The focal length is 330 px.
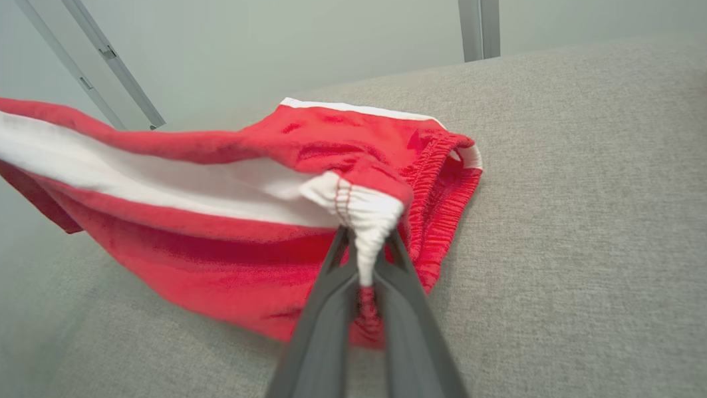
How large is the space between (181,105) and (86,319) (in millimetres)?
922

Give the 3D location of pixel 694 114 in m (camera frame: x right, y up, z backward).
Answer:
(0.226, 0.056, -0.208)

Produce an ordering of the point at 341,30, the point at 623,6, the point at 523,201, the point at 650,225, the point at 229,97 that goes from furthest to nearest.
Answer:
the point at 229,97 → the point at 341,30 → the point at 623,6 → the point at 523,201 → the point at 650,225

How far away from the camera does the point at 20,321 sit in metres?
0.30

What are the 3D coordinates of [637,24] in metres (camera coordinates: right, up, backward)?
(0.504, 0.310, -0.559)

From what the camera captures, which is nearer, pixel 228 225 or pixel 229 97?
pixel 228 225

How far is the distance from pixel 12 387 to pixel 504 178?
417 mm

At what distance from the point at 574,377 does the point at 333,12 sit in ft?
2.48

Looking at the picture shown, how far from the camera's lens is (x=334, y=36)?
0.74 meters

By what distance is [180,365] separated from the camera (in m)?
0.20

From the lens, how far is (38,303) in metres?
0.30

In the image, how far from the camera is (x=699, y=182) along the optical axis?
17.2 cm

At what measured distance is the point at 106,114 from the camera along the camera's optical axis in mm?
952

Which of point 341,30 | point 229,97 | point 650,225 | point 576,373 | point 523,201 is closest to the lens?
point 576,373

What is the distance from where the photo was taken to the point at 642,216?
16.9 centimetres

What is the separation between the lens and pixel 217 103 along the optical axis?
97.7 centimetres

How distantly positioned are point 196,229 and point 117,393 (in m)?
0.16

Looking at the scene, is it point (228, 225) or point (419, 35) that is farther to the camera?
point (419, 35)

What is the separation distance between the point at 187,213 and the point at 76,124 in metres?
0.09

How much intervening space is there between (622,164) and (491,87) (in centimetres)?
14.9

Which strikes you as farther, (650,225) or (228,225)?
(650,225)

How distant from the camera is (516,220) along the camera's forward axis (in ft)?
0.63

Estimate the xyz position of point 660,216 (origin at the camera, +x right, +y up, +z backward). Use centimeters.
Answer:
(16.0, -0.9, -16.6)
